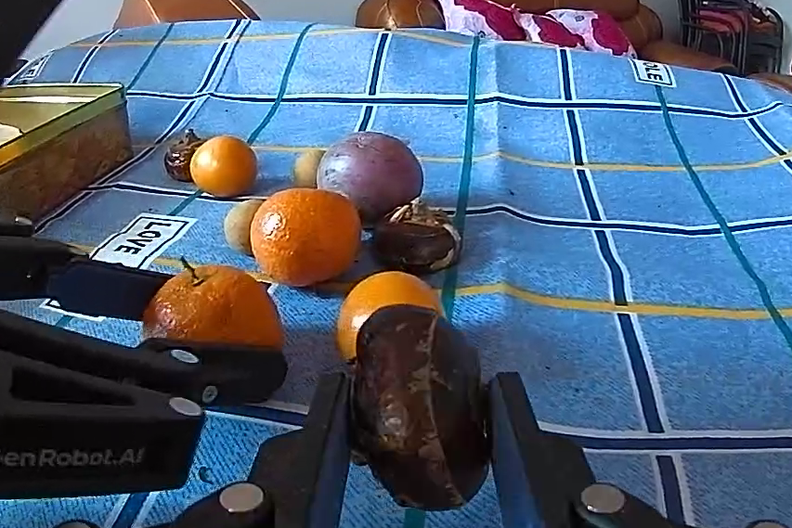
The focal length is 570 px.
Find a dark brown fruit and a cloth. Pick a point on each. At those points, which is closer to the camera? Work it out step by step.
Dark brown fruit: at (421, 425), depth ~ 10.3 cm
Cloth: at (715, 283), depth ~ 25.0 cm
Comparison: 10.3 < 25.0
Answer: dark brown fruit
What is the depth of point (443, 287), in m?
0.245
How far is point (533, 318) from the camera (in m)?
0.224
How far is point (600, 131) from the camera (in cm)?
39.8
